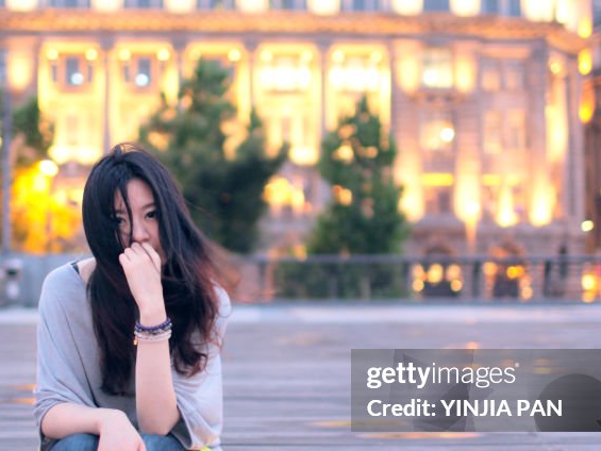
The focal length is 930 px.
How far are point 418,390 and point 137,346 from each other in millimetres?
3065

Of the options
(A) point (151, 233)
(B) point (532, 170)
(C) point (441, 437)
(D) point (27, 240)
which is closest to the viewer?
(A) point (151, 233)

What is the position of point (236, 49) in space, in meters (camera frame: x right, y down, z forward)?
(-4.21, -11.53, 61.78)

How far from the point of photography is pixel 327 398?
20.3 feet

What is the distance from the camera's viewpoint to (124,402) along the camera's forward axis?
9.51 ft

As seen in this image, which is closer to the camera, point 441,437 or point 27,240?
point 441,437

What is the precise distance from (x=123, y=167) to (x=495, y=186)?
62.6 meters

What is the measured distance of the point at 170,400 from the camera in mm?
2728

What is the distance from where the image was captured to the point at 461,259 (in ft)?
92.4

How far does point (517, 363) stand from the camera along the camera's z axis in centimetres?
756

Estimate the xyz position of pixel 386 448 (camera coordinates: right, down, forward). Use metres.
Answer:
(0.40, 1.02, 4.28)

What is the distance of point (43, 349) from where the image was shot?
2.83 metres

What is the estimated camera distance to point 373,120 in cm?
4238

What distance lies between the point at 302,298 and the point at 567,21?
4967 cm

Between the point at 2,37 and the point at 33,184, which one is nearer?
the point at 33,184

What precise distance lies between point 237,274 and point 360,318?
600 inches

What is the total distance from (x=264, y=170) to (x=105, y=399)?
3530 cm

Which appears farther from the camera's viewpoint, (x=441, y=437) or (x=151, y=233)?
(x=441, y=437)

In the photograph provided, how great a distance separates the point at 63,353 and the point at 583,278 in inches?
1068

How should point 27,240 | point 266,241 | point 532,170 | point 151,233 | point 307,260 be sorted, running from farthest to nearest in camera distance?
1. point 532,170
2. point 266,241
3. point 27,240
4. point 307,260
5. point 151,233

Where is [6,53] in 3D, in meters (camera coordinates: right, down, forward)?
(-18.84, -11.03, 59.53)

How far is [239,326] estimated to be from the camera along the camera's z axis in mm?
15468

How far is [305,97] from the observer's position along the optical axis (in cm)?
6231
